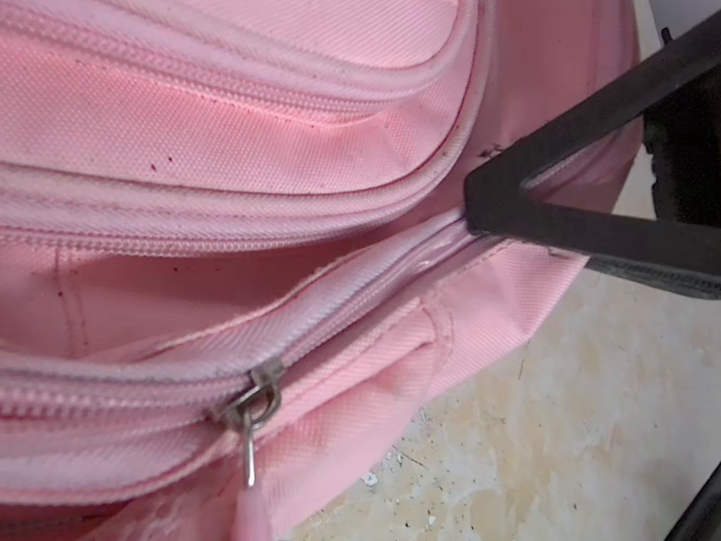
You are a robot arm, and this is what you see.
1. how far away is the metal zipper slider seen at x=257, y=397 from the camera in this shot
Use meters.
0.097 m from the camera.
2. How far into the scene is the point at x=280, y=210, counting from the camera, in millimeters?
112 mm, roughly.
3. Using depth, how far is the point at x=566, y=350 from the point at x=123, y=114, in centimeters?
Roughly 31.1 cm.
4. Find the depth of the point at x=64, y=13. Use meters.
The camera is 0.080 m from the point at x=64, y=13.
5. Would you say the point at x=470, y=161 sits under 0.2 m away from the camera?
yes
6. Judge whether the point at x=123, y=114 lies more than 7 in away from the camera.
no
